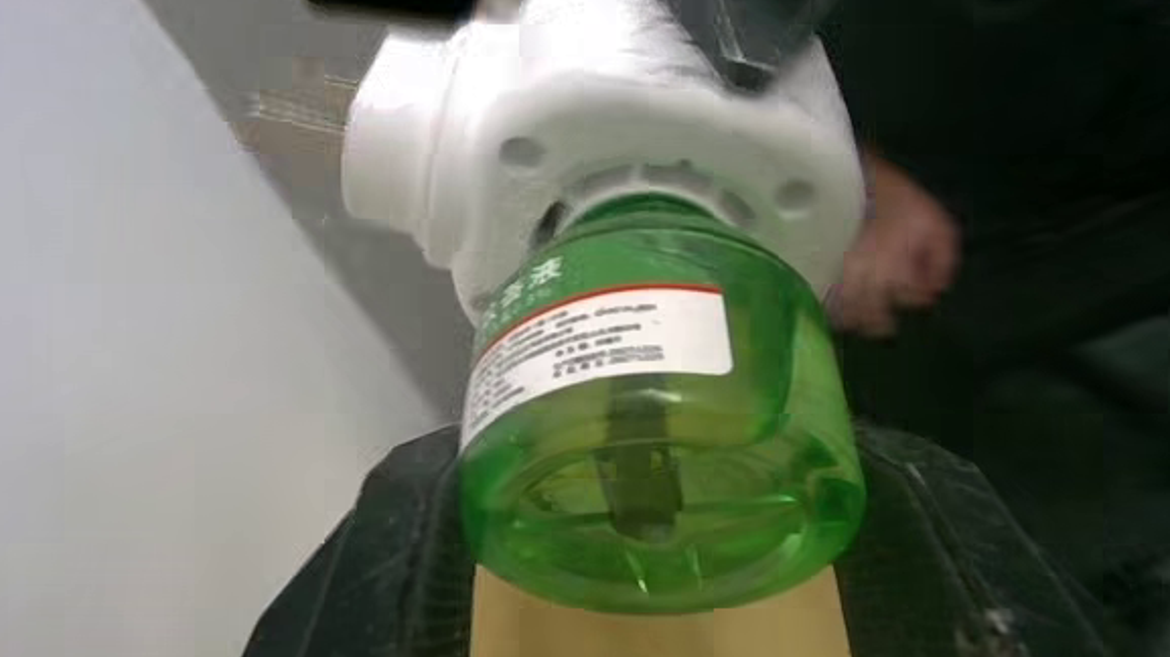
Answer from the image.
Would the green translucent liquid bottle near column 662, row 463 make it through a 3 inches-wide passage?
yes
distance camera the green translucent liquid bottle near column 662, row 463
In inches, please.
Maybe 2.9 inches.
